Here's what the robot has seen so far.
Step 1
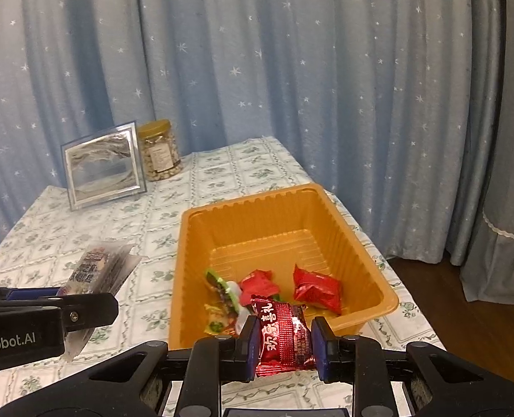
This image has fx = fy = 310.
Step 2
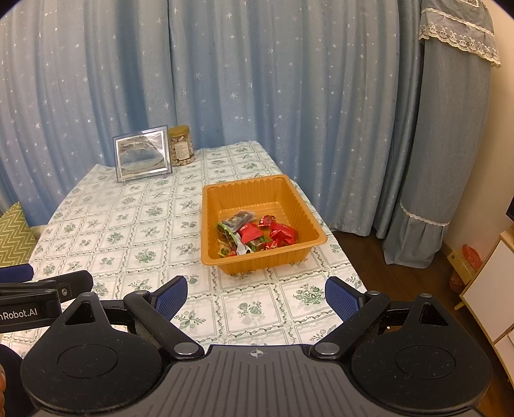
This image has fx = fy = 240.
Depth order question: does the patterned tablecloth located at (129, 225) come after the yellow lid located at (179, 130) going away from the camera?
No.
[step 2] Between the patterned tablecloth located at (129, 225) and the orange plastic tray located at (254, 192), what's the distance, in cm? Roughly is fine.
34
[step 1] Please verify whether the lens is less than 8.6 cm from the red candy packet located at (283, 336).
No.
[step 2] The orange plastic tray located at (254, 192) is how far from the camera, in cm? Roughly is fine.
60
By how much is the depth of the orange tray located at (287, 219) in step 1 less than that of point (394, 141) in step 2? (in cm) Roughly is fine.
69
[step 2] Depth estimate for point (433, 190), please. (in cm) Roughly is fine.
101
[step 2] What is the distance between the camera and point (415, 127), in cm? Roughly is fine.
104
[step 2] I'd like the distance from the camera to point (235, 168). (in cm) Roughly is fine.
79
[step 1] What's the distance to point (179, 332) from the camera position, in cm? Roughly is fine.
27
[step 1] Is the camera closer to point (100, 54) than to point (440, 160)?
Yes.
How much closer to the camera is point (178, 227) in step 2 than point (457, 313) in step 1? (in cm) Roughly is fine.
54
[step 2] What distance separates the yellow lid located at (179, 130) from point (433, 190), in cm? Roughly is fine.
125
